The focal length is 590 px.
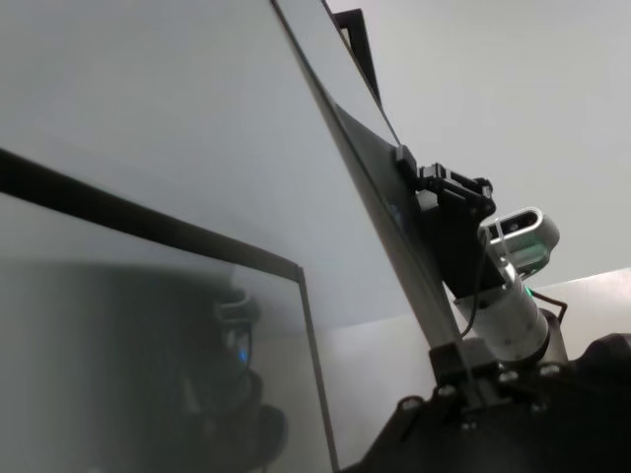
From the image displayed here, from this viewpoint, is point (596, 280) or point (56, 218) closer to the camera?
point (56, 218)

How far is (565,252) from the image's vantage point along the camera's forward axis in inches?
56.97

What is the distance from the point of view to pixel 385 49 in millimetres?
1687

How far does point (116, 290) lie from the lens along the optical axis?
0.734 ft

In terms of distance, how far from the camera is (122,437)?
20.9cm

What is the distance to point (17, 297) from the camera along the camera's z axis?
181 mm

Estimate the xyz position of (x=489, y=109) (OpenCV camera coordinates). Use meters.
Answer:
(0.435, -0.359, 1.555)

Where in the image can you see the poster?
(380, 212)

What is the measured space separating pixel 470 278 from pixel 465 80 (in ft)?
3.57

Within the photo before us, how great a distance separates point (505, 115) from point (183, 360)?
4.756ft

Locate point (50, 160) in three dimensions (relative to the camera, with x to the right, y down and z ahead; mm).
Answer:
(-95, -31, 209)

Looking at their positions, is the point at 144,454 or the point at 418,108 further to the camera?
the point at 418,108

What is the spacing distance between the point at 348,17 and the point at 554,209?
30.94 inches

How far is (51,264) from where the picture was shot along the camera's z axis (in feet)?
0.65

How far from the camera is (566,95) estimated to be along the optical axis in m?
1.48

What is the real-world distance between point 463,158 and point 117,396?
1460mm

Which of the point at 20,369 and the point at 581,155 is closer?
the point at 20,369

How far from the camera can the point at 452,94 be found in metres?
1.60
